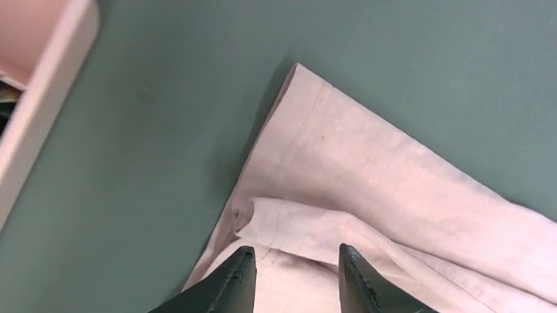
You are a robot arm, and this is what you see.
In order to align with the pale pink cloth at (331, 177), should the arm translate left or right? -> Right.
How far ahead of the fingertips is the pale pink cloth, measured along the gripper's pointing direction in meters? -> 0.100 metres.
